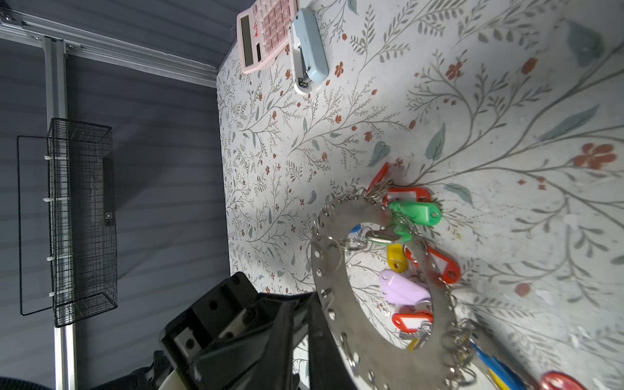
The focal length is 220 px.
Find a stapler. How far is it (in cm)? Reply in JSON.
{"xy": [308, 60], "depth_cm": 29.9}
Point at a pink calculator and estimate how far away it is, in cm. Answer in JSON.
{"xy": [263, 23], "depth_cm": 40.2}
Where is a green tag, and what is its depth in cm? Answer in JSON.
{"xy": [423, 213], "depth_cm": 20.7}
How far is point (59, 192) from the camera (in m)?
0.510
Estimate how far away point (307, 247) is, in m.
0.368
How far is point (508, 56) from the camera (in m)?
0.163
